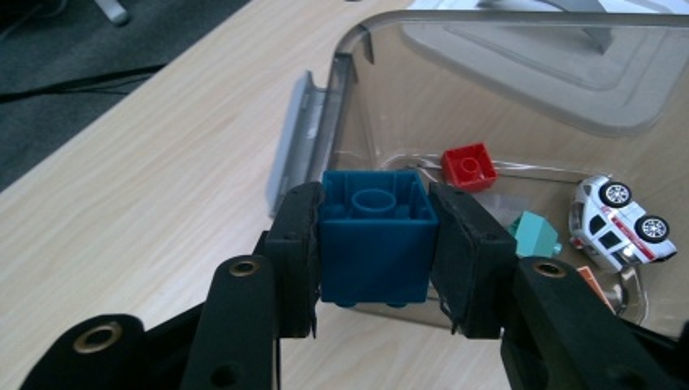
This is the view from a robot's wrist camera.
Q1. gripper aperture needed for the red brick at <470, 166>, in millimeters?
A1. I'd put it at 35 millimeters.

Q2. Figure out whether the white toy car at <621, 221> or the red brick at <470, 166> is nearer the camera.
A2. Going with the white toy car.

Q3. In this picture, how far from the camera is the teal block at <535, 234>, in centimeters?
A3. It's roughly 23.4 centimeters from the lens.

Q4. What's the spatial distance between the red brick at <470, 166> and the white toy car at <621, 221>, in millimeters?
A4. The distance is about 102 millimeters.

